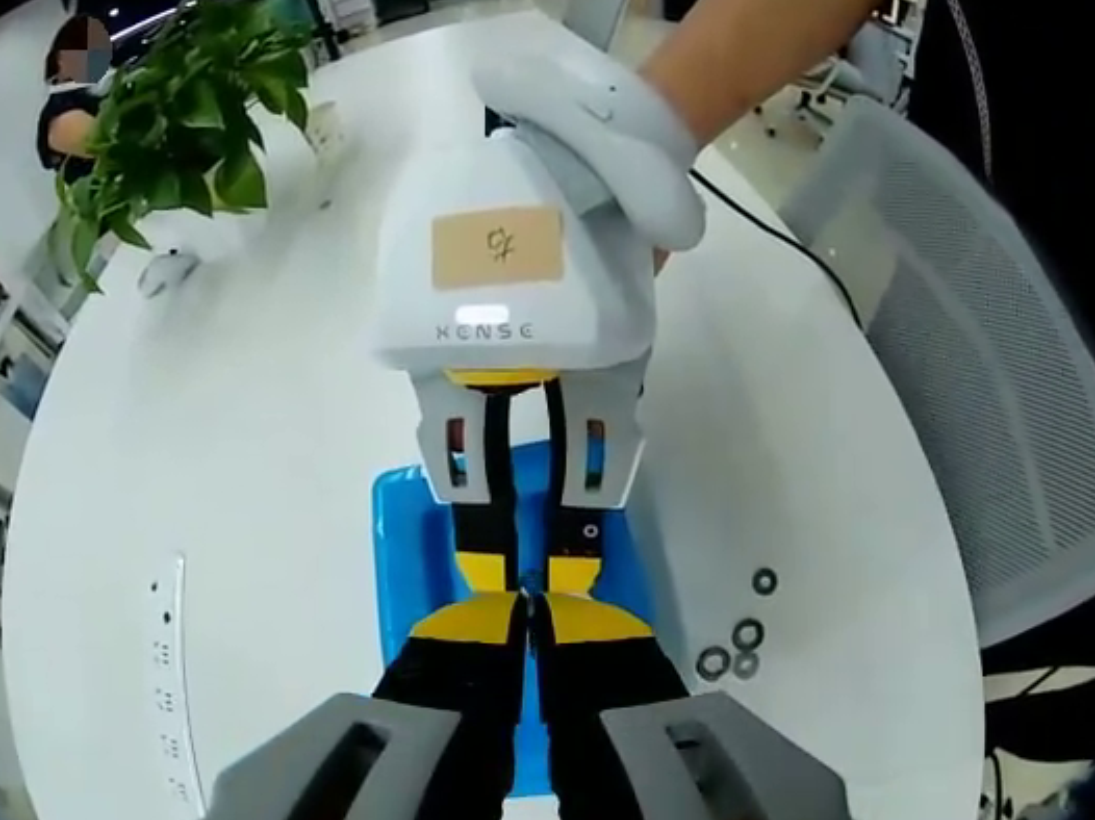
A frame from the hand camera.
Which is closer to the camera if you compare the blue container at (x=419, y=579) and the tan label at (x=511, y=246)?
the tan label
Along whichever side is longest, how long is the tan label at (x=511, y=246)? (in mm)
26 millimetres
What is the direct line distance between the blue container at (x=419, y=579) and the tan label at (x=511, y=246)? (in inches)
7.8 inches
